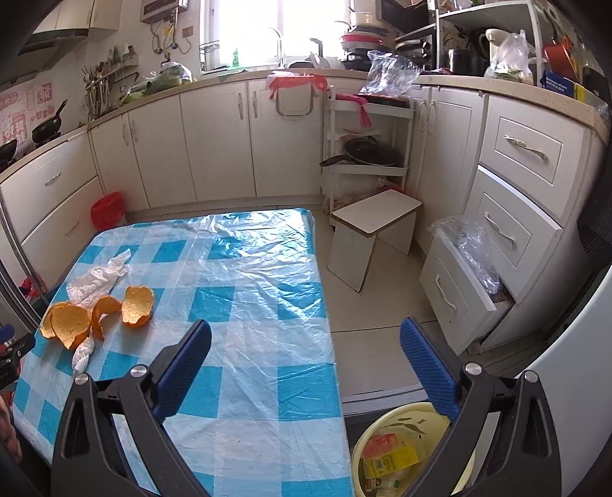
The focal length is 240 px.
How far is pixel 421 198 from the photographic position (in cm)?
87.6

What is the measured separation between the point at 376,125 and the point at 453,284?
0.859 m

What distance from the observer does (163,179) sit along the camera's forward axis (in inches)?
46.25

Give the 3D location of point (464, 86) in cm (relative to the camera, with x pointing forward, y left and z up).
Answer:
(44.1, -47.7, 51.1)

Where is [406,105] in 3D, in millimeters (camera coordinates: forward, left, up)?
(780, -423, 638)

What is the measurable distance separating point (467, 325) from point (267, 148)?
114.2 centimetres

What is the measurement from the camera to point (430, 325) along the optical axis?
712 mm

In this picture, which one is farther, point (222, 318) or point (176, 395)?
point (222, 318)

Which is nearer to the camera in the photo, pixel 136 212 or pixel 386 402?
pixel 386 402

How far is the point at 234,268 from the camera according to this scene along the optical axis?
1.052 feet

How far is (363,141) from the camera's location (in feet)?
3.290

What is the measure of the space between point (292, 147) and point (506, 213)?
1004mm

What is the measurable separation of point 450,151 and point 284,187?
2.888 feet

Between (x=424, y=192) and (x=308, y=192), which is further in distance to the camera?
(x=308, y=192)

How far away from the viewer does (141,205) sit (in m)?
1.263

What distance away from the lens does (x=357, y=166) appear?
0.945 metres

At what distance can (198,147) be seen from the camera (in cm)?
108.2
